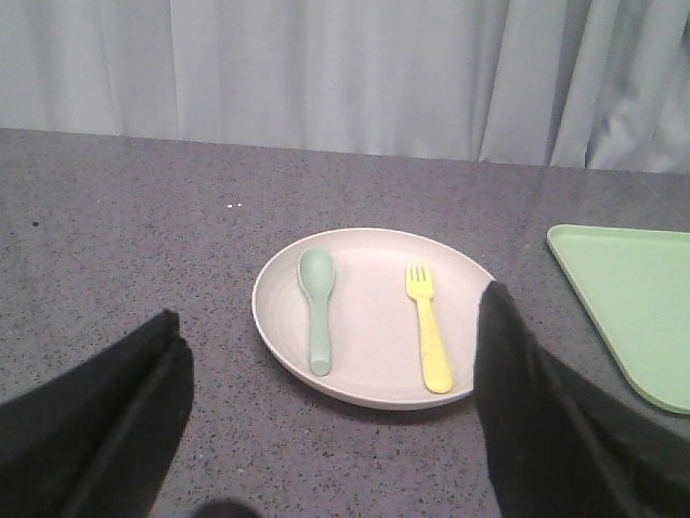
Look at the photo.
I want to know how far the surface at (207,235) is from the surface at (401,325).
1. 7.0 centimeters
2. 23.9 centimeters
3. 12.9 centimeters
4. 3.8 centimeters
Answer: 2
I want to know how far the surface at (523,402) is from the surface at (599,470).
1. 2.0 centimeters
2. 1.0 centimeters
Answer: 1
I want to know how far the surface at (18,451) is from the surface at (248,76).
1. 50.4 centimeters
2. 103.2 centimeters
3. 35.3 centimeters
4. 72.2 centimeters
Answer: 4
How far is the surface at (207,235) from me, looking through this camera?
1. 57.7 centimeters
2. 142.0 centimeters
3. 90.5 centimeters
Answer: 1
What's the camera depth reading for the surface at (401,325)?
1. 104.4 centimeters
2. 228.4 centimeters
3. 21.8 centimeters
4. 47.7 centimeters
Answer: 4
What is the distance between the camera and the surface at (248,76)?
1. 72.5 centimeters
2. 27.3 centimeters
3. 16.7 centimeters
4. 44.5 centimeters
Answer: 1
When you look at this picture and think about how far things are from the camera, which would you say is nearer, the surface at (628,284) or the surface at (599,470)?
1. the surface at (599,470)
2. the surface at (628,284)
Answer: 1
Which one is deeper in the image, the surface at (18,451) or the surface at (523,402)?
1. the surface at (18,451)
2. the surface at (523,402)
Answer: 2
